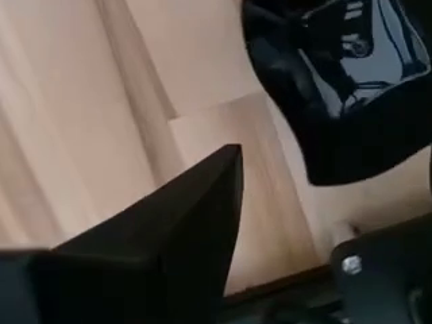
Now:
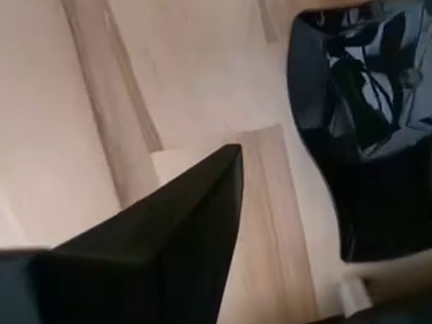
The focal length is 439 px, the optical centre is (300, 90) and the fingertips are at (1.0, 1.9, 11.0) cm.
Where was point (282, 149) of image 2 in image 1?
[266, 110]
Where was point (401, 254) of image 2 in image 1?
[371, 174]
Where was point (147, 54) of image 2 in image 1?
[159, 44]
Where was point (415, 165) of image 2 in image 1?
[376, 112]
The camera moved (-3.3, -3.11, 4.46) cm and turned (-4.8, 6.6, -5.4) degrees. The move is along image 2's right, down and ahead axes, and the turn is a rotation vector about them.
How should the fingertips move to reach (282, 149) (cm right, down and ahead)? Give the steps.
Same point in image 1: (266, 110)
Lens distortion: small
Corrected for the turn = (266, 110) rotated by (4.8, -6.6, 5.4) degrees = (214, 67)
Disparity in y = 67 - 149 = -82 px
Pixels from centre = 67 - 90 = -23 px
Depth = (focal length * move down - pixels from centre * move ahead) / disparity = (439 * (-3.11) - (-23) * 4.46) / (-82) = (-1365.29 - (-102.58)) / (-82) = -1262.71 / (-82) = 15.4 cm
Right of the camera = (x - centre x) * depth / focal length = (282 - 300) * 15.4 / 439 = -0.6 cm
Down from the camera = (y - centre y) * depth / focal length = (149 - 90) * 15.4 / 439 = 2.1 cm
Offset = (right, down, depth) - fingertips = (-0.6, 2.1, 15.4) - (1.0, 1.9, 11.0) = (-1.6, 0.2, 4.4) cm
Would the fingertips close on that exact spot? no
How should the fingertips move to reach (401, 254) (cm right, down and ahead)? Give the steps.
Same point in image 1: (371, 174)
Lens distortion: small
Corrected for the turn = (371, 174) rotated by (4.8, -6.6, 5.4) degrees = (313, 139)
Disparity in y = 139 - 254 = -115 px
Pixels from centre = 139 - 90 = 49 px
Depth = (focal length * move down - pixels from centre * move ahead) / disparity = (439 * (-3.11) - 49 * 4.46) / (-115) = (-1365.29 - 218.54) / (-115) = -1583.83 / (-115) = 13.8 cm
Right of the camera = (x - centre x) * depth / focal length = (401 - 300) * 13.8 / 439 = 3.2 cm
Down from the camera = (y - centre y) * depth / focal length = (254 - 90) * 13.8 / 439 = 5.2 cm
Offset = (right, down, depth) - fingertips = (3.2, 5.2, 13.8) - (1.0, 1.9, 11.0) = (2.2, 3.3, 2.8) cm
Would the fingertips close on that exact spot? no
